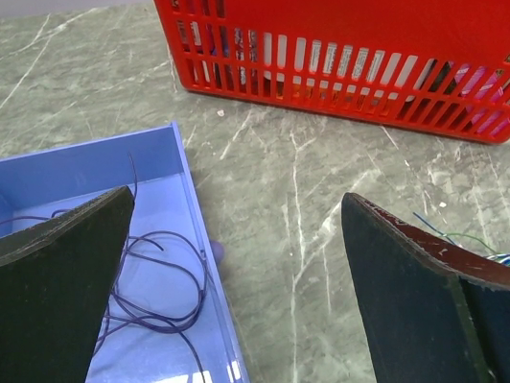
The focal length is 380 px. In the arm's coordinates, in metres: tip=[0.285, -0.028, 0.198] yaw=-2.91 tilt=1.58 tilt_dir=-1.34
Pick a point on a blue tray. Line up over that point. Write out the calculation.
Blue tray: pixel (36, 183)
Spot straight below the gripper: (238, 333)
Offset right in the picture ≈ -0.184 m
Offset up in the picture ≈ 0.110 m
Picture right, in the arm's axes = (cos(yaw), sin(yaw)) = (cos(-2.91), sin(-2.91)) = (-0.973, -0.230)
Picture up, in the arm's axes = (-sin(yaw), cos(yaw)) = (0.230, -0.973)
Move = offset right × picture right + offset up × picture up = -0.184 × (-0.973, -0.230) + 0.110 × (0.230, -0.973) = (0.204, -0.065) m
Target = tip + move = (0.285, -0.028) + (0.204, -0.065) = (0.489, -0.093) m
Length of the move = √(0.204² + (-0.065)²) = 0.214 m
Lined up already (within 0.02 m)? 0.214 ≥ 0.02, so no
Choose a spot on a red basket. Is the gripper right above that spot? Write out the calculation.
Red basket: pixel (333, 18)
Spot straight below the gripper: (238, 333)
Offset right in the picture ≈ 0.077 m
Offset up in the picture ≈ 0.222 m
Picture right, in the arm's axes = (cos(yaw), sin(yaw)) = (cos(-2.91), sin(-2.91)) = (-0.973, -0.230)
Picture up, in the arm's axes = (-sin(yaw), cos(yaw)) = (0.230, -0.973)
Move = offset right × picture right + offset up × picture up = 0.077 × (-0.973, -0.230) + 0.222 × (0.230, -0.973) = (-0.024, -0.234) m
Target = tip + move = (0.285, -0.028) + (-0.024, -0.234) = (0.261, -0.262) m
Length of the move = √((-0.024)² + (-0.234)²) = 0.235 m
Lined up (within 0.02 m)? 0.235 ≥ 0.02, so no
